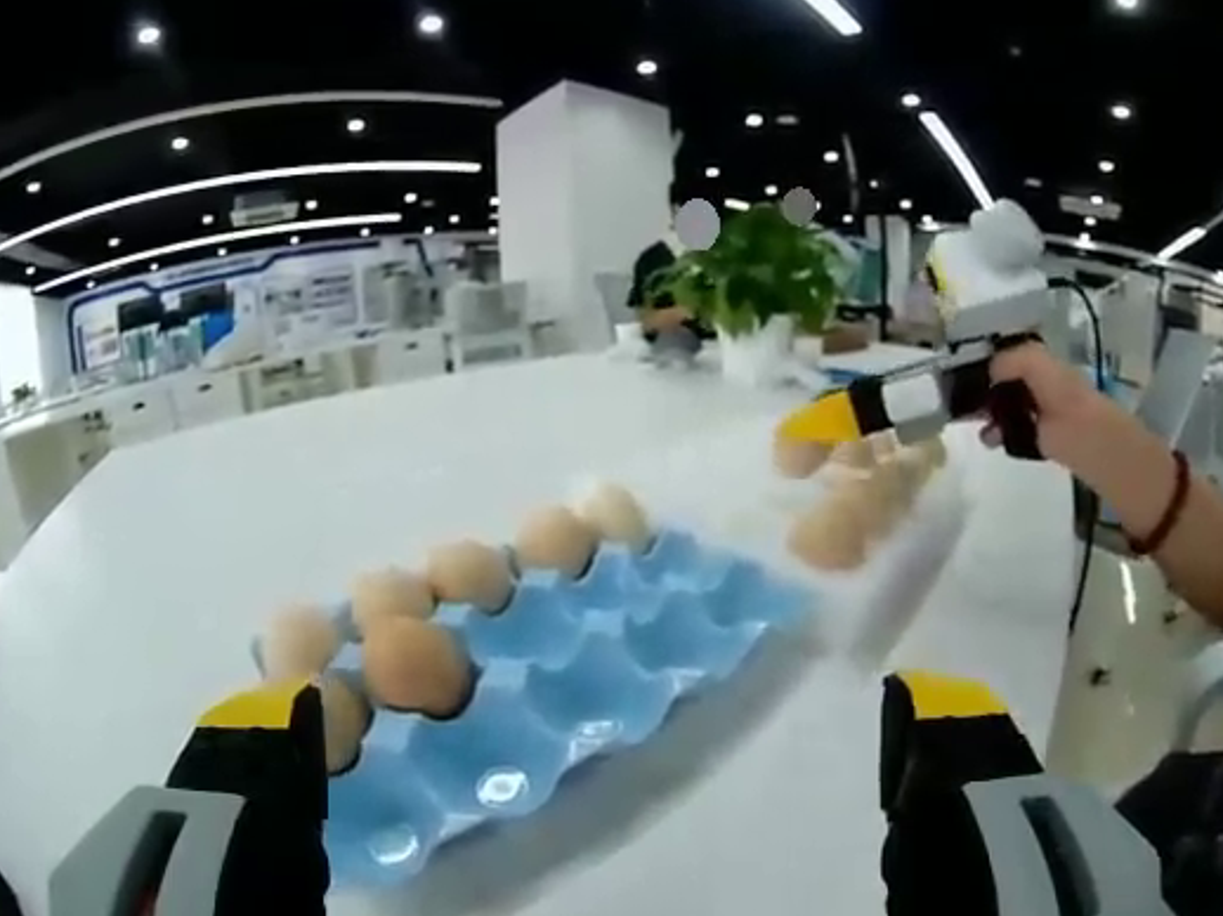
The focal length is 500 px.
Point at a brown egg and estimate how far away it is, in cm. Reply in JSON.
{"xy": [556, 541], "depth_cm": 26.2}
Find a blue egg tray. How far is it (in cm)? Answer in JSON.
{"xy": [586, 659], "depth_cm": 18.9}
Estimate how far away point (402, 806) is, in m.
0.128
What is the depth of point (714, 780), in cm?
16.0
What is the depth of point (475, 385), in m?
1.020
